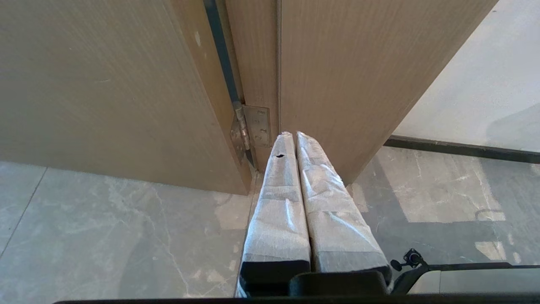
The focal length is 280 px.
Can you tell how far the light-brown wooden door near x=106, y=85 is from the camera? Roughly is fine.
34 cm

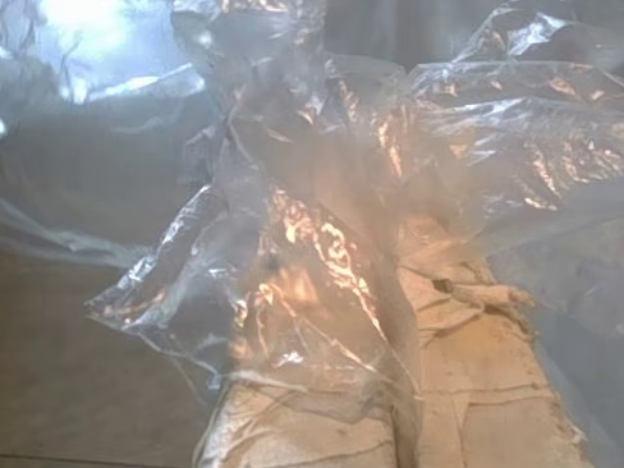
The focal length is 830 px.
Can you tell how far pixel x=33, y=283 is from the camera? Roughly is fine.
93 cm

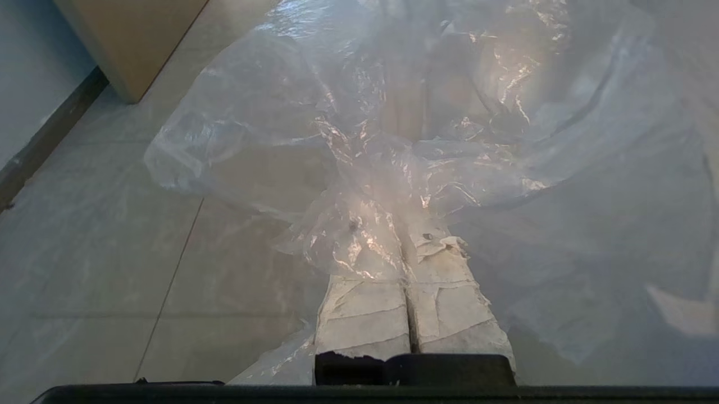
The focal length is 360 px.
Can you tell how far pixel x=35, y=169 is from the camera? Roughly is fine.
114 cm

